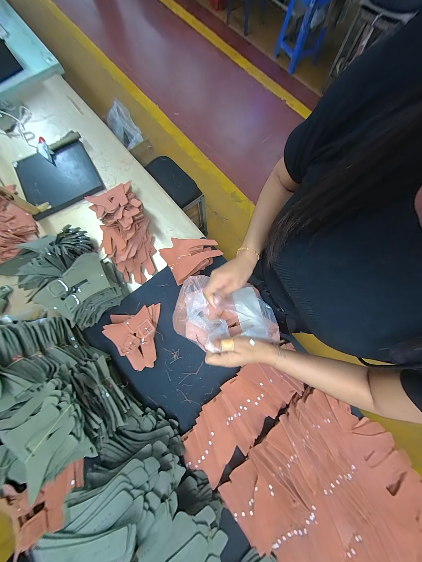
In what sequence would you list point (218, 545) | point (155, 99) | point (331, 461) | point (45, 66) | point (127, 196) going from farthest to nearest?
point (155, 99), point (45, 66), point (127, 196), point (331, 461), point (218, 545)

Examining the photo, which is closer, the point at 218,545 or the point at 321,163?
the point at 321,163

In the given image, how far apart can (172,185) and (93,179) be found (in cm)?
39.5

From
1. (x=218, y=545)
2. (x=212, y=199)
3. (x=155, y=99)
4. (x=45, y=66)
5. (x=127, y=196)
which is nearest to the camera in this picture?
(x=218, y=545)

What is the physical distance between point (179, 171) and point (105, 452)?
122.0 centimetres

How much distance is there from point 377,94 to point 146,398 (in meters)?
0.759

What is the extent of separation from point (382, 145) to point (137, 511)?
0.632 metres

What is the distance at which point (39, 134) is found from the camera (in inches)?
33.60

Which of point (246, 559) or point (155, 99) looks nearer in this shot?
point (246, 559)

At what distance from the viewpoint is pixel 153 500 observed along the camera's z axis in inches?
13.98

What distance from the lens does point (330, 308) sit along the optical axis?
243mm

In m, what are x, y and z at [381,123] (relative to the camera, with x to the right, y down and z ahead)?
(0.144, -0.133, 0.154)

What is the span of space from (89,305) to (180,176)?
85.8 centimetres

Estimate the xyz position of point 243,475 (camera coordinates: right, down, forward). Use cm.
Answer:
(8.8, 52.5, 49.1)

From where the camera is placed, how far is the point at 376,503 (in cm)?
46.0

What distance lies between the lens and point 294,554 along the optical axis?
0.456 metres

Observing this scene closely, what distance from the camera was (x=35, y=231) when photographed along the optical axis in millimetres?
735

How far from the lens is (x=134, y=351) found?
578mm

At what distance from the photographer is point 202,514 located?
431 mm

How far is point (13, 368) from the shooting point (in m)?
0.395

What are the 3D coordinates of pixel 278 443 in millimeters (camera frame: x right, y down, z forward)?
(179, 433, 486)

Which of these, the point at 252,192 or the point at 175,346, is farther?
the point at 252,192

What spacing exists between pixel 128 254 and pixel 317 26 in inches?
103.59
